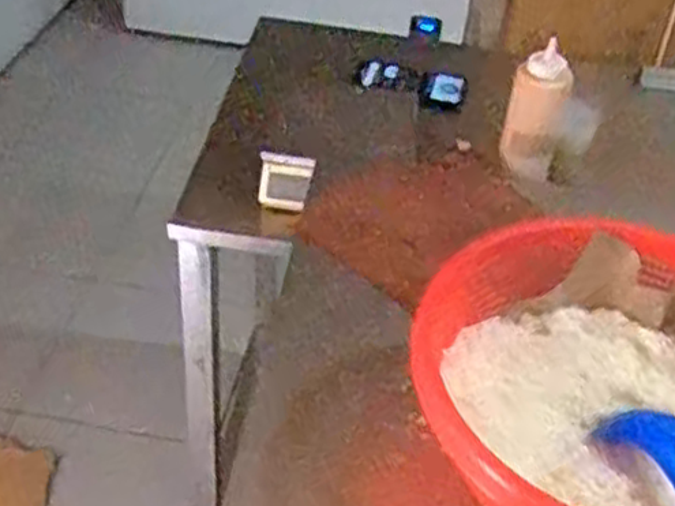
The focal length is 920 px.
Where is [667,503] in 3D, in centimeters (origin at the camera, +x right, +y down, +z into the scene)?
(22.9, 17.4, 63.7)

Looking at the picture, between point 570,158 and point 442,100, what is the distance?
0.28 metres

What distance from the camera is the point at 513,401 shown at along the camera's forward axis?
0.71 meters

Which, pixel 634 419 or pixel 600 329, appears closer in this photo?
pixel 634 419

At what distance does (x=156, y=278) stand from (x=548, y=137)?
32.78 inches

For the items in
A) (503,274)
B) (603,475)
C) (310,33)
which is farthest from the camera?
(310,33)

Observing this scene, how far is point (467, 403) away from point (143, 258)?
1026mm

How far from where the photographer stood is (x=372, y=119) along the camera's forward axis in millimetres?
1359

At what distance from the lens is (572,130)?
1083 mm

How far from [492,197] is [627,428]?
46.5cm

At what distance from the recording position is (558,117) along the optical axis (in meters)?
1.06

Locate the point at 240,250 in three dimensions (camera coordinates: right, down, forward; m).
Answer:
(-0.113, -0.003, 1.073)

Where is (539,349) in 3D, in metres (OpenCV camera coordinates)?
(0.165, 0.079, 0.752)

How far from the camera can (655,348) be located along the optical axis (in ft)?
2.50

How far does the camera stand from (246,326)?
115.2 cm

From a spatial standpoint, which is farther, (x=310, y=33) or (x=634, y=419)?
(x=310, y=33)

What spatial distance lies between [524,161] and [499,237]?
14.39 inches

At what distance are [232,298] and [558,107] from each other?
451 mm

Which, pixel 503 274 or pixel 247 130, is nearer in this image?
pixel 503 274

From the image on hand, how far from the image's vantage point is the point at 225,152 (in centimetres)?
138.1

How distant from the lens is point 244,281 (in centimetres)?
112.6

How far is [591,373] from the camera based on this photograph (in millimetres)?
740

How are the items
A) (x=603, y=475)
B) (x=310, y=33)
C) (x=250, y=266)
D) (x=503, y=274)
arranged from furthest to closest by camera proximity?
1. (x=310, y=33)
2. (x=250, y=266)
3. (x=503, y=274)
4. (x=603, y=475)
